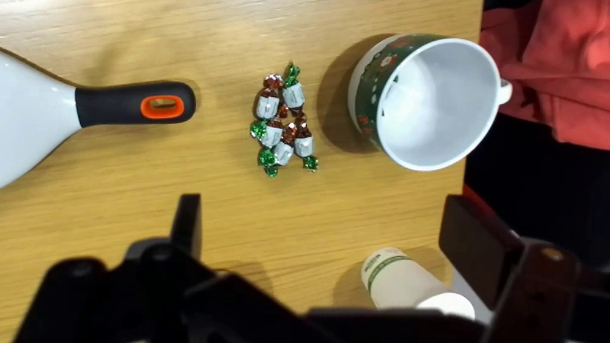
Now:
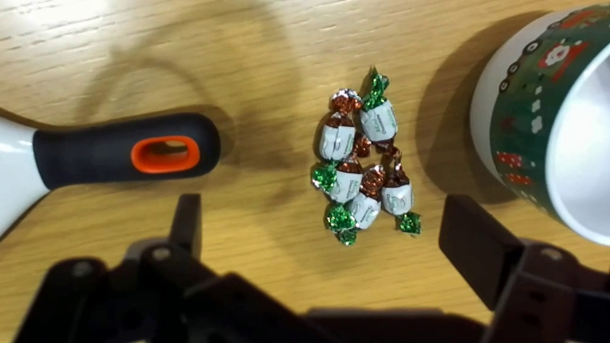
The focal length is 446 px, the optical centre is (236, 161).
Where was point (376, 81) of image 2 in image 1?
[292, 69]
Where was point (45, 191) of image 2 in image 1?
[78, 128]
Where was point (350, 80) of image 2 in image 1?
[277, 68]
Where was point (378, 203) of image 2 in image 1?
[291, 148]
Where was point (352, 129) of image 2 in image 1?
[277, 99]
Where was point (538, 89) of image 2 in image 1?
[376, 79]
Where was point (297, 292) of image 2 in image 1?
[238, 209]
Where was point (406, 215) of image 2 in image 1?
[309, 157]
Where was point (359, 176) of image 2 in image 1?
[281, 130]
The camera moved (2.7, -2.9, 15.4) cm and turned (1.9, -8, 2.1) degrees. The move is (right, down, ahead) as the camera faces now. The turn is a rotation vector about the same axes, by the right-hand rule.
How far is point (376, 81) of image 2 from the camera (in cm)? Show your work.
In image 1: (292, 69)
Lens distortion: small
With the camera's turn undone = (292, 69) rotated by (-1.9, 8, -2.1) degrees = (353, 79)
Shift in x = 353 − 376 = -23 px
Pixels from centre = 353 − 236 = 117 px
Depth = (focal length × move right − pixels from centre × move ahead) ÷ shift = (446 × 2.7 − 117 × 15.4) ÷ (-23) = (1204.2 − 1801.8) ÷ (-23) = -597.6 ÷ (-23) = 26.0 cm
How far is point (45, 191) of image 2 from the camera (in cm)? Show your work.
In image 1: (78, 128)
Lens distortion: small
With the camera's turn undone = (78, 128) rotated by (-1.9, 8, -2.1) degrees = (145, 148)
Shift in x = 145 − 45 = 100 px
Pixels from centre = 145 − 236 = -91 px
Depth = (focal length × move right − pixels from centre × move ahead) ÷ shift = (446 × 2.7 − (-91) × 15.4) ÷ 100 = (1204.2 − (-1401.4)) ÷ 100 = 2605.6 ÷ 100 = 26.1 cm
